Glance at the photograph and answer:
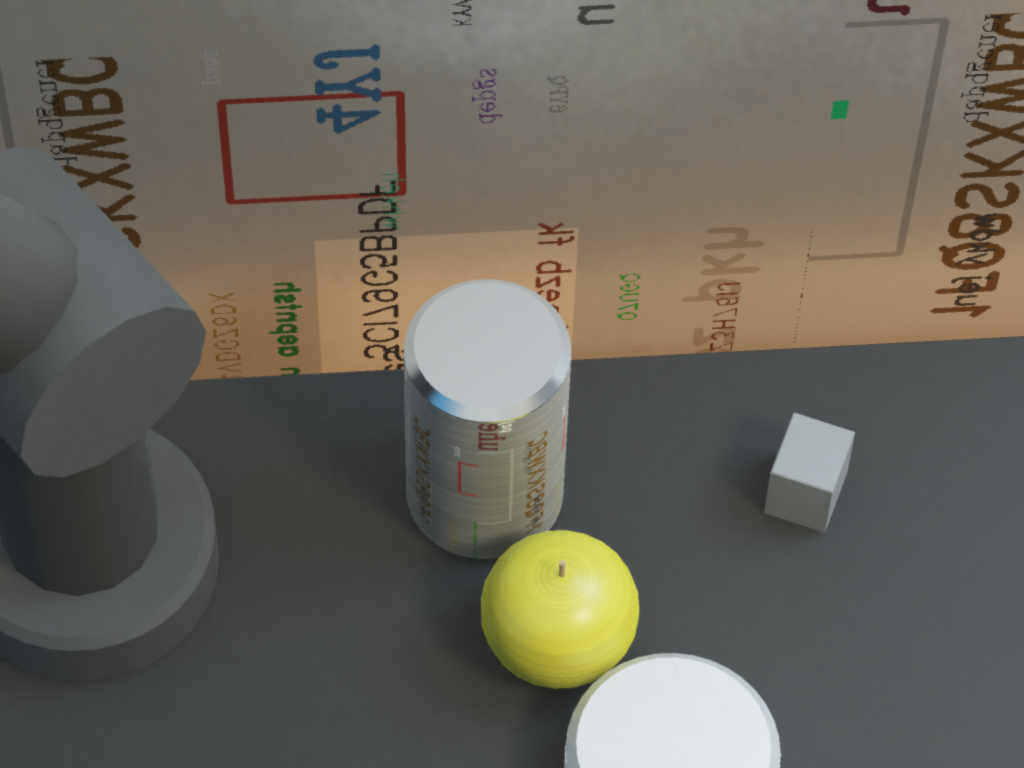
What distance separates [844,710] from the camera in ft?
4.83

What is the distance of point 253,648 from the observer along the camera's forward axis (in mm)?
1481

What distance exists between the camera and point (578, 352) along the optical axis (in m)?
1.63

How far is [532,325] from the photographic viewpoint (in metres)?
1.42

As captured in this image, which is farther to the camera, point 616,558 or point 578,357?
point 578,357

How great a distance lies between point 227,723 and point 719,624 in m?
0.21

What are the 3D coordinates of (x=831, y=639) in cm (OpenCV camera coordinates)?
(13.2, 10.6, 148.7)

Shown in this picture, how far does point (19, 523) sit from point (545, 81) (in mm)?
275

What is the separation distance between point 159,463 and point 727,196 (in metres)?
0.27

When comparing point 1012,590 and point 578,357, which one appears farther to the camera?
point 578,357

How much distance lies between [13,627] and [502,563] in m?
0.20

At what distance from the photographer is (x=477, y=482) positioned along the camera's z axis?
1.44 m

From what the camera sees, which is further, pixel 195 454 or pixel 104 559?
pixel 195 454

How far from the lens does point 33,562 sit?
56.58 inches

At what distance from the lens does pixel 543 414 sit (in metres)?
1.41

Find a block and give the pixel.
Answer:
(809, 472)

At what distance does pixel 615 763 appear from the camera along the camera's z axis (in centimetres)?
141.8

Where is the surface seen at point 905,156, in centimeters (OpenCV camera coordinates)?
(16.6, -9.6, 151.6)
